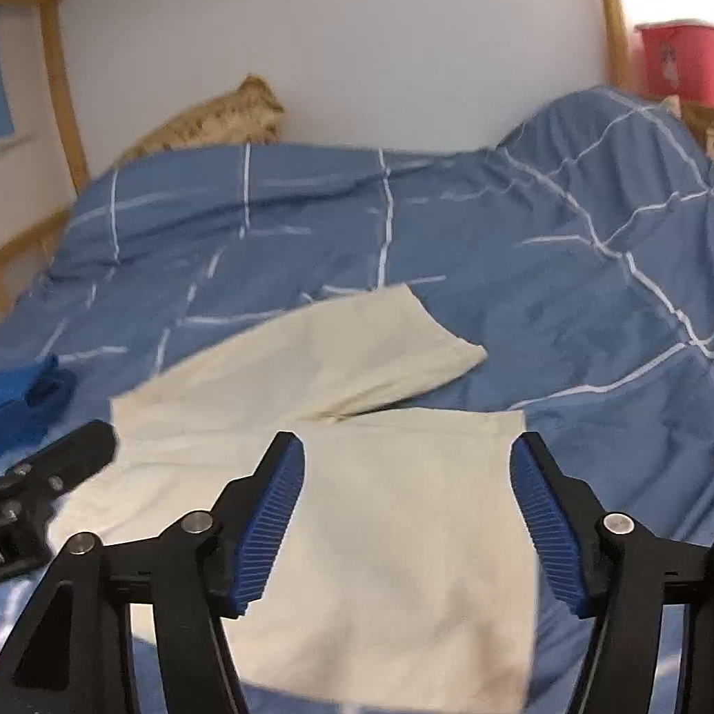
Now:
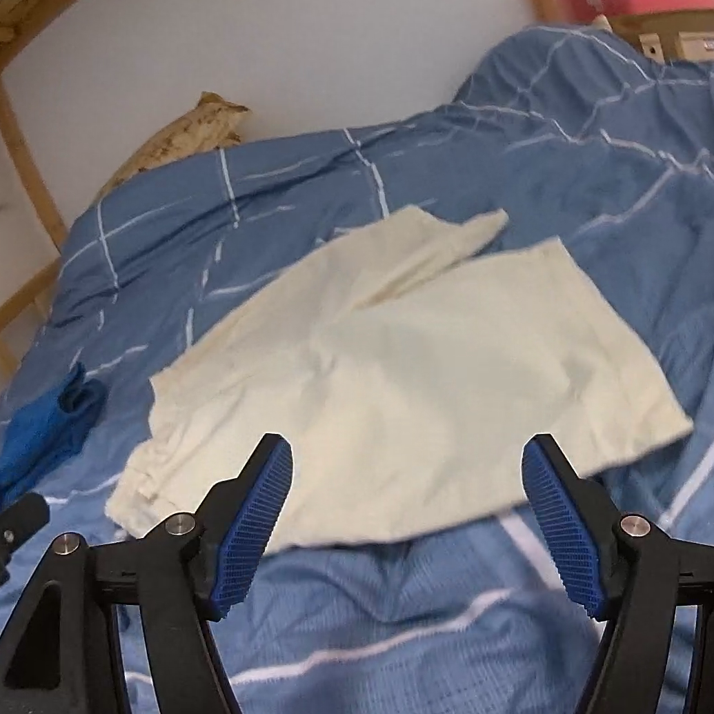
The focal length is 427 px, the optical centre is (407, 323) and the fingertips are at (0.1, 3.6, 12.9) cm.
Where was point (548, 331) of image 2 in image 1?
[455, 539]
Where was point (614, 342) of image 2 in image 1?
[506, 586]
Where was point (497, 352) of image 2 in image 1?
[400, 548]
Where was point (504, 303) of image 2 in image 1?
[434, 481]
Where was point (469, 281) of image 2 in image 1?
[414, 435]
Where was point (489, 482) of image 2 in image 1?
[371, 674]
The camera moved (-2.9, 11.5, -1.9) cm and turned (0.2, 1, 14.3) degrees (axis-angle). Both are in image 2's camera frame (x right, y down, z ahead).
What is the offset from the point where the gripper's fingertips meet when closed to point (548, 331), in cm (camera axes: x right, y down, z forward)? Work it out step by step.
In image 1: (455, 539)
Lens distortion: too large to triangulate
Estimated depth ≈ 24.0 cm
Right of the camera ≈ 8.2 cm
Down from the camera ≈ 0.5 cm
From the fingertips = (right, down, depth) − fingertips = (8.2, 0.5, 24.0) − (0.1, 3.6, 12.9) = (8.1, -3.1, 11.1) cm
Between the fingers? no
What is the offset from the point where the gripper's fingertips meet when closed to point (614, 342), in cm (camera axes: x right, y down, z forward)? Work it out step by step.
In image 1: (506, 586)
Lens distortion: too large to triangulate
Estimated depth ≈ 20.8 cm
Right of the camera ≈ 11.0 cm
Down from the camera ≈ 1.0 cm
From the fingertips = (right, down, depth) − fingertips = (11.0, 1.0, 20.8) − (0.1, 3.6, 12.9) = (10.9, -2.6, 7.9) cm
Between the fingers? no
